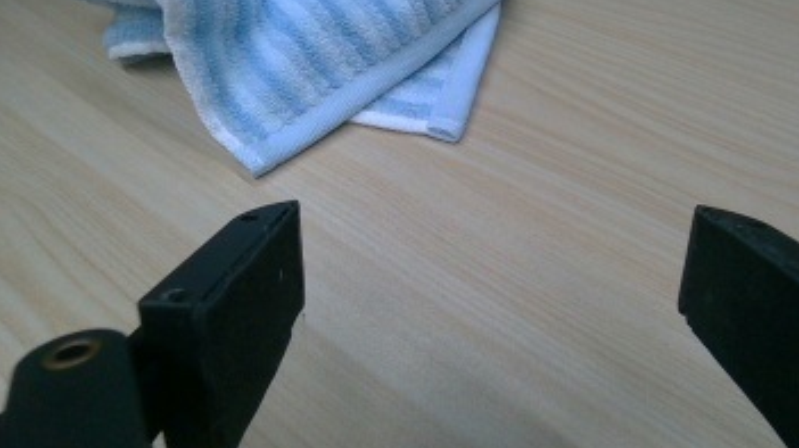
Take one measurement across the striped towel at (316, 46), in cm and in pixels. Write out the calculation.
Actual size ≈ 15.9 cm
Opposite edges: (105, 46), (488, 46)
Apparent size = 488 - 105 = 383 px
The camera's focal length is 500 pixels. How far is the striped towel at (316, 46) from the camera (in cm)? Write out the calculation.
Depth = focal length * actual size / apparent size = 500 * 15.9 / 383 = 20.8 cm
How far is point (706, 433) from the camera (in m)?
0.13
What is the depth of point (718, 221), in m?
0.08
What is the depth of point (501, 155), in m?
0.19
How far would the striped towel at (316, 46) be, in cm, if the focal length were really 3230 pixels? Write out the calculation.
Depth = focal length * actual size / apparent size = 3230 * 15.9 / 383 = 134.1 cm
